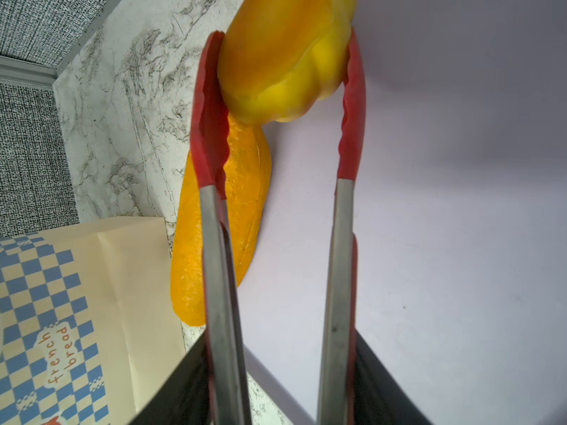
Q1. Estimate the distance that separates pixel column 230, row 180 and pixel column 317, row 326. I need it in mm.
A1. 131 mm

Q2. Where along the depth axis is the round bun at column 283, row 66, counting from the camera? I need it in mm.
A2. 93 mm

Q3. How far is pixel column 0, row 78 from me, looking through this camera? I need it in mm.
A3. 484 mm

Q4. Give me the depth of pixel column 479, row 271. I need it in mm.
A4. 131 mm

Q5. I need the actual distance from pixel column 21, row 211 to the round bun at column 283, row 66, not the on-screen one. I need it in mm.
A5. 723 mm

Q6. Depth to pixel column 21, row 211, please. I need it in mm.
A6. 521 mm

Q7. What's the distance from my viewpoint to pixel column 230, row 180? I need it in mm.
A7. 162 mm

